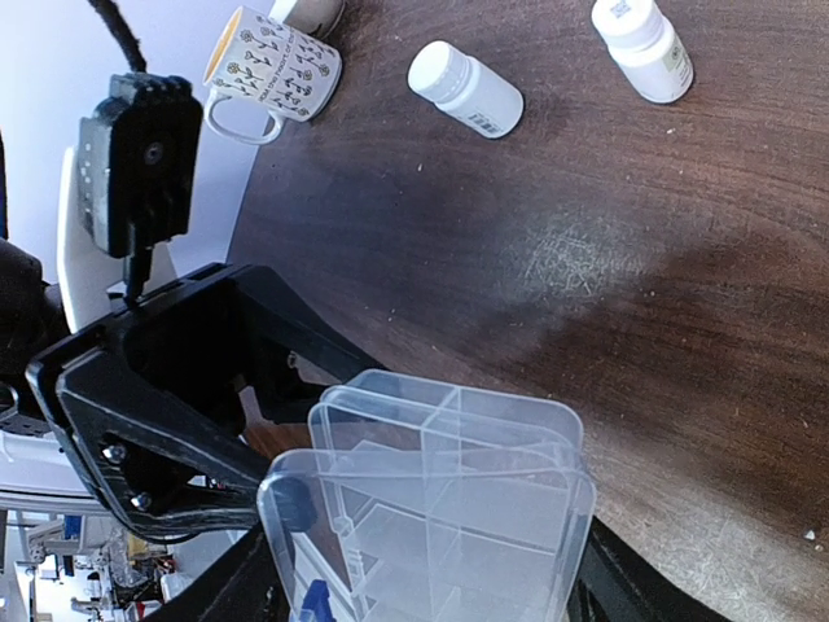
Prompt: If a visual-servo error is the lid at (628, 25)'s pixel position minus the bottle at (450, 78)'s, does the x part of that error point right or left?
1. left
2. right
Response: 2

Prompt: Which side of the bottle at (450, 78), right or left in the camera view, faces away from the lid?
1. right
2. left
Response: 2

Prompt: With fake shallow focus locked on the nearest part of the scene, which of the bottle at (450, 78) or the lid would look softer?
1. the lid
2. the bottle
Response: 2

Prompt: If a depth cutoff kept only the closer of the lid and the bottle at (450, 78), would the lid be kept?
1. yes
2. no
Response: 1

